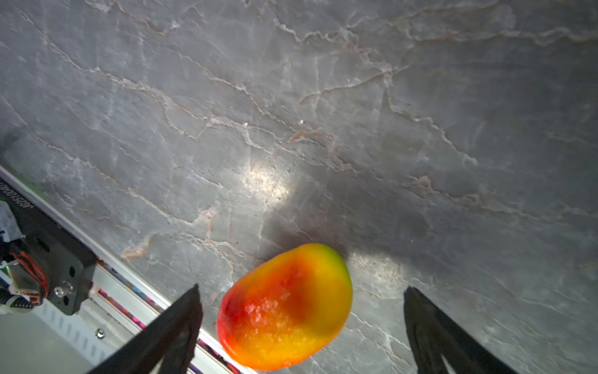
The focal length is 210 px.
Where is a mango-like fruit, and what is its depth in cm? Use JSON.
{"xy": [285, 308], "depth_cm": 9.3}
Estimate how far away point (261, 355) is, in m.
0.097
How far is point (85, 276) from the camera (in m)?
0.182
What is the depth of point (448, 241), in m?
0.109
